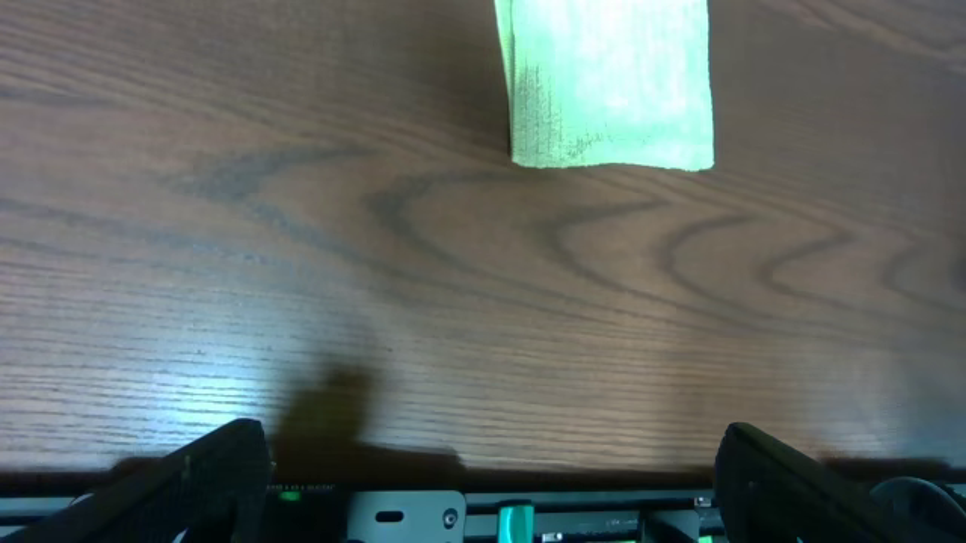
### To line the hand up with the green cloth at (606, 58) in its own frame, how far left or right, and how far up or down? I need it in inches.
3.3 to the right, 2.2 up

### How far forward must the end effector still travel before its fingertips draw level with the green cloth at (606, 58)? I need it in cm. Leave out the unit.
30.1

